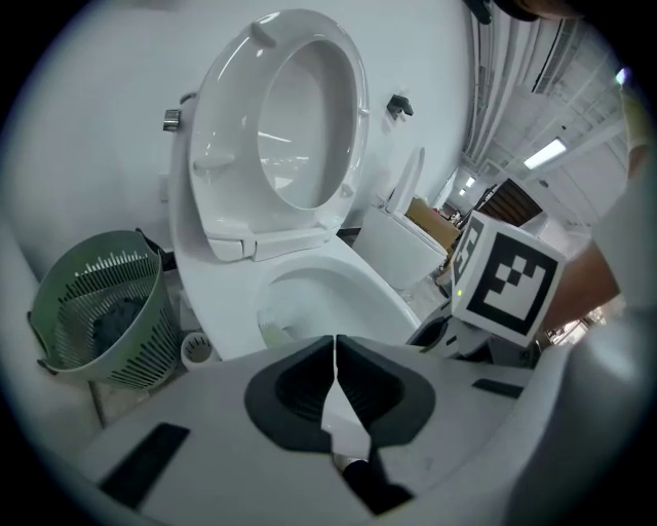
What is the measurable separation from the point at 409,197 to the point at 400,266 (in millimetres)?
622

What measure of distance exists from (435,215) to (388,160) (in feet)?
2.37

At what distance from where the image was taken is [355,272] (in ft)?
1.25

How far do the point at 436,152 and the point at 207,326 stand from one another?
276.7cm

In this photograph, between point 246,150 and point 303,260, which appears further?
point 303,260

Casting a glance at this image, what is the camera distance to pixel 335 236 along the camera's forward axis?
454mm

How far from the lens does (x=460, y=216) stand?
4117 mm

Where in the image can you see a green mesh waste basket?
(97,304)

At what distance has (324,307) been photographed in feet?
1.42

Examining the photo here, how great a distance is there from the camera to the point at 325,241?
402mm

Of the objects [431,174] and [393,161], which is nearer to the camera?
[393,161]

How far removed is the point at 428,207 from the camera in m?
1.39

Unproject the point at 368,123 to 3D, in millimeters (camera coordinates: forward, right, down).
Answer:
(293, 87, -329)

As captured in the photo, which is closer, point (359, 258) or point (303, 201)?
point (303, 201)

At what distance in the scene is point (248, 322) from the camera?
172 mm

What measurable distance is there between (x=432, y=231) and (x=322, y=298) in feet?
4.86

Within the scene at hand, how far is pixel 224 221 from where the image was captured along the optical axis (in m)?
0.18

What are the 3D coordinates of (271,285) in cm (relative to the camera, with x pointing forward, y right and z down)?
(34.1, -13.8, 5.5)
